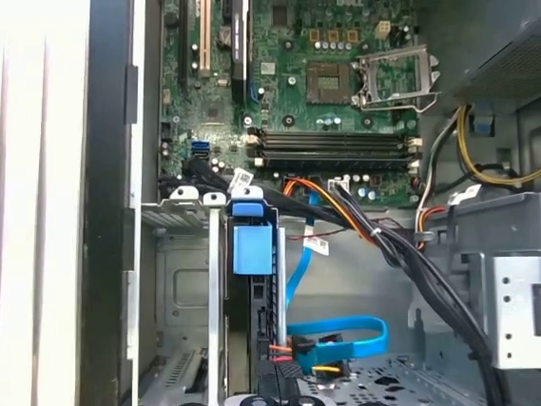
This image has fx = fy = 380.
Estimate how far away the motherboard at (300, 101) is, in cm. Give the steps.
Physical span ≈ 22.8 cm
Opposite edges: (161, 99), (406, 103)
Span in pixels = √((406 − 161)² + (103 − 99)²) = 245 px
Distance from the camera = focal length × physical span ÷ span in pixels = 380 × 22.8 ÷ 245 = 35.4 cm
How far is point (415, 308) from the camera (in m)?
0.31
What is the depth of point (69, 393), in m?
0.35
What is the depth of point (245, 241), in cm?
20.4
